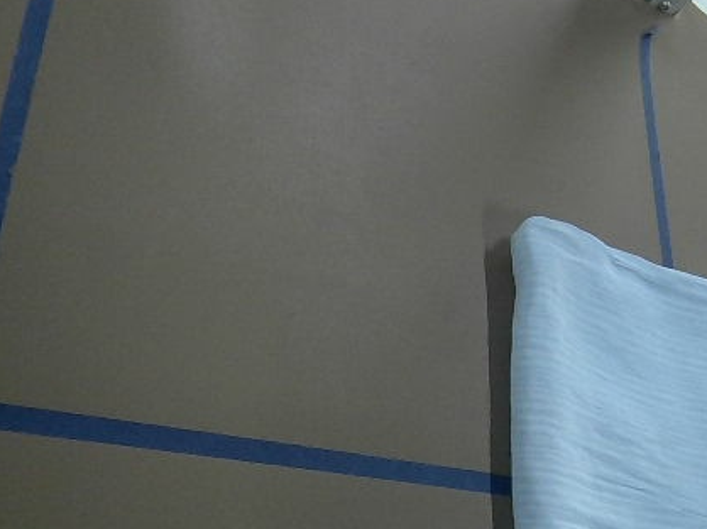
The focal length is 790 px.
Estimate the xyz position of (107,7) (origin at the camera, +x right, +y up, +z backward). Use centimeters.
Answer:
(-11.5, 12.0, -37.5)

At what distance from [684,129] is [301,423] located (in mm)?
389

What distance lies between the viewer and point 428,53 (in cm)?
47.2

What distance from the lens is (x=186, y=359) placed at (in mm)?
331

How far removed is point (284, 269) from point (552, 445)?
0.551 ft

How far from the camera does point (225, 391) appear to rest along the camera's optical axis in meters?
0.334

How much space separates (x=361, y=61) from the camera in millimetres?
443

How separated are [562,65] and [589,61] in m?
0.029

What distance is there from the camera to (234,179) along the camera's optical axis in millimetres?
374

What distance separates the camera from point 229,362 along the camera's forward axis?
340 mm

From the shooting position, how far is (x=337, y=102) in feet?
1.390

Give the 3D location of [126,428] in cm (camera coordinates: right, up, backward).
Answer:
(-9.0, -6.5, -30.8)

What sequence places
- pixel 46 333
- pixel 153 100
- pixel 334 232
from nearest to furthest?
pixel 46 333
pixel 153 100
pixel 334 232

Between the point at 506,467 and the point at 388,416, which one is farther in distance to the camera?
the point at 506,467

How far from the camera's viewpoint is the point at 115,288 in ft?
1.073

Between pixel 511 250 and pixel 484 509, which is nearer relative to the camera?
pixel 484 509

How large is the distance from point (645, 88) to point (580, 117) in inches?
3.23

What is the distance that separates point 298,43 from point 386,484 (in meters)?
0.233

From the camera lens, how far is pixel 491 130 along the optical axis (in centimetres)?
47.6

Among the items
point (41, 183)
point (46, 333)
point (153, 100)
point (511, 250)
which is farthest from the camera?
point (511, 250)

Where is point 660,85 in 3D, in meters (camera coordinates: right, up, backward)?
(0.223, 0.130, -0.582)

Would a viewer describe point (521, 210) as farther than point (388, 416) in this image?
Yes

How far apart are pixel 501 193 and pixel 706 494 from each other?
0.692 ft
